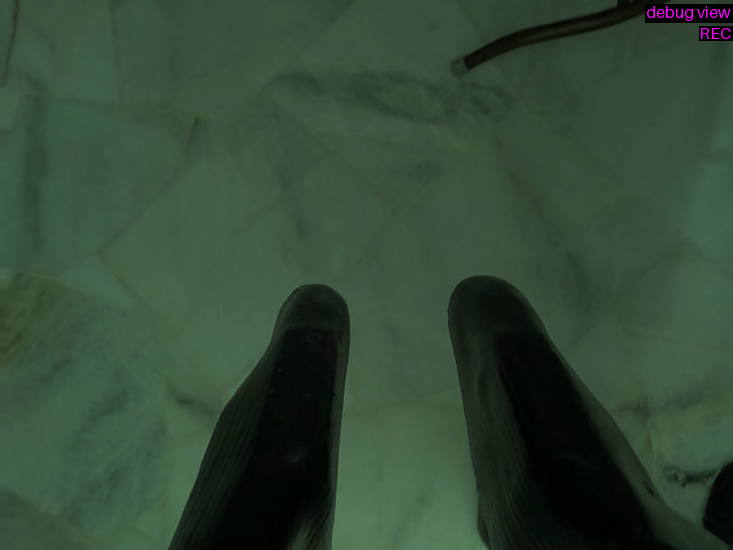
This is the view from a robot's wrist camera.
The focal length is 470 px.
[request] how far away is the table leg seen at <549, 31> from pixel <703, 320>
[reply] around 46.1cm
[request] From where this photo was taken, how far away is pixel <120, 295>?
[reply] around 76.2cm
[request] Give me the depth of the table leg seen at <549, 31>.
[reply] around 64.9cm
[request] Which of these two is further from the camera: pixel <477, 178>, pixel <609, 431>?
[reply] pixel <477, 178>
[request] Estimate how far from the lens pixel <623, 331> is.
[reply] around 64.8cm
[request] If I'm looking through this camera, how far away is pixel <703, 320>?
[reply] around 64.0cm
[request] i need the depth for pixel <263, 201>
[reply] around 75.5cm
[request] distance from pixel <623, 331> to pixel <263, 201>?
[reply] around 57.9cm
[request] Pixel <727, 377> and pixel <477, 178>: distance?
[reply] around 44.3cm
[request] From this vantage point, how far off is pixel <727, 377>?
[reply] around 62.2cm
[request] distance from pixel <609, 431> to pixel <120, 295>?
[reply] around 82.8cm
